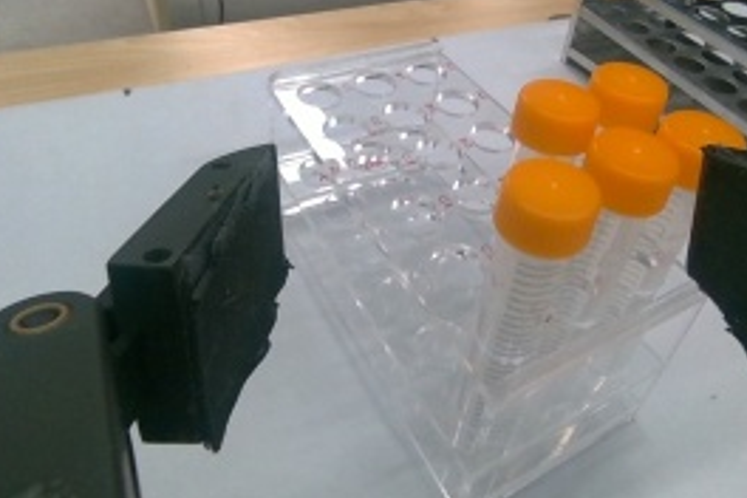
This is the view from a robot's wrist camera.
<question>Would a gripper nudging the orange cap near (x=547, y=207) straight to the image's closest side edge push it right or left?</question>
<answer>right</answer>
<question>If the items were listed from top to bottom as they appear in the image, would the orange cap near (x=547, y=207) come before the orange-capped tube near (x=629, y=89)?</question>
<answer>no</answer>
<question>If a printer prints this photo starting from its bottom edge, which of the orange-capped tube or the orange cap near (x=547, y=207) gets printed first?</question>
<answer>the orange cap</answer>
